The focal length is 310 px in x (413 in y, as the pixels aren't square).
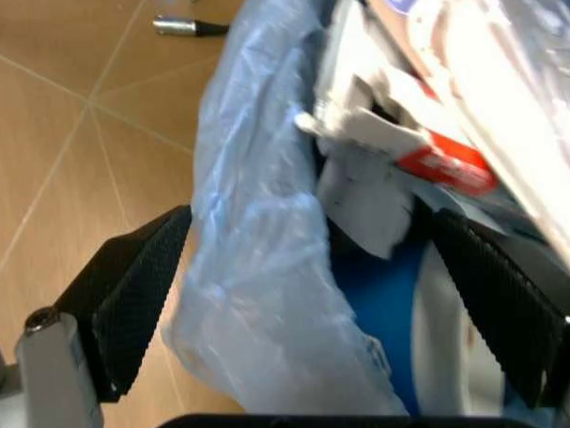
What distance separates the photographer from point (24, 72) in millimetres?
347

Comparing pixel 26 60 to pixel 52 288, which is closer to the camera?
pixel 52 288

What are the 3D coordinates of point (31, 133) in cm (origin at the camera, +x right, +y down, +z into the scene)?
(-27.6, -6.6, 33.1)

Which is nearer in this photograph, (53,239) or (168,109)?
(53,239)

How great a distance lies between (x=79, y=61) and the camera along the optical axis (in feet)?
1.19

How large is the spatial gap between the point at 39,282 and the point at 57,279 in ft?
0.05

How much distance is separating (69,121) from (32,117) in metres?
0.04

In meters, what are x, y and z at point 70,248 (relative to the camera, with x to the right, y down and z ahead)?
(-0.218, 0.026, 0.310)

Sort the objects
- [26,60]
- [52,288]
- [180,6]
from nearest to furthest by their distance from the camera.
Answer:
[52,288], [26,60], [180,6]

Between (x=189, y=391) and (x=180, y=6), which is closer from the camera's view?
(x=189, y=391)

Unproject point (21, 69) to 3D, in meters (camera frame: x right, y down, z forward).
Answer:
(-0.300, -0.123, 0.346)

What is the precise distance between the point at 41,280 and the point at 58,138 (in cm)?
11.8

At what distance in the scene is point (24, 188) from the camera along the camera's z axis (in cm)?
31.6

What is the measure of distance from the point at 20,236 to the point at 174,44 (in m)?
0.24

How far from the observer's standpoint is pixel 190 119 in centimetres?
37.5

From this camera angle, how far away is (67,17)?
1.229 feet

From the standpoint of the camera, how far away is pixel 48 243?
307 millimetres

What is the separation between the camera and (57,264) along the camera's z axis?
304mm

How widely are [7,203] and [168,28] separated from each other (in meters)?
0.23

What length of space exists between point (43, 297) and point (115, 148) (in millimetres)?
134

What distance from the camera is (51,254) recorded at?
30.5 cm

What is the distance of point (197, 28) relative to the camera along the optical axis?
40.4 centimetres

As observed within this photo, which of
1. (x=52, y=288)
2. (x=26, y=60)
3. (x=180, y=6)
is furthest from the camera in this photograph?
(x=180, y=6)
